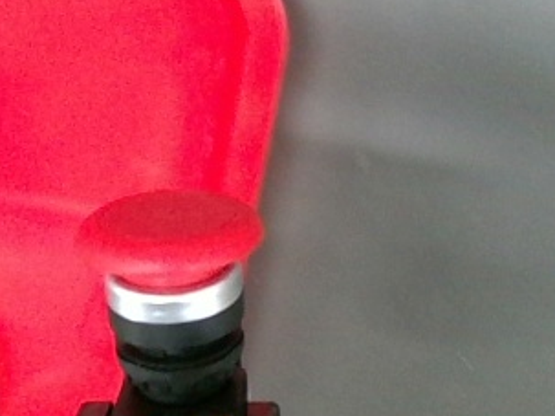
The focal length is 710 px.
Pick the farther one: point x=253, y=264 or point x=184, y=374.
Answer: point x=253, y=264
How far is point x=125, y=85 from me, looking through this camera in cm? Leave out the unit.
Answer: 29.4
What distance separates point x=467, y=220 from the camera in cm? Leave out the unit.
Answer: 31.5
If I'm looking through this camera, how far away is point x=511, y=123 in cm? Leave out the unit.
Answer: 29.5
Can you estimate how far point x=125, y=85 is from point x=11, y=87 in cm? Leave out the unit.
Answer: 5.0
Can you tell how far point x=90, y=43 is from the camera in cm? Leave out the unit.
Answer: 28.7
From the camera's point of view, is point x=11, y=87 more than 13 cm away? Reply YES or NO.
Answer: YES.
how far is it point x=253, y=264 to point x=184, y=374
Report lengths in cm. Leave out the unit.
Answer: 19.0
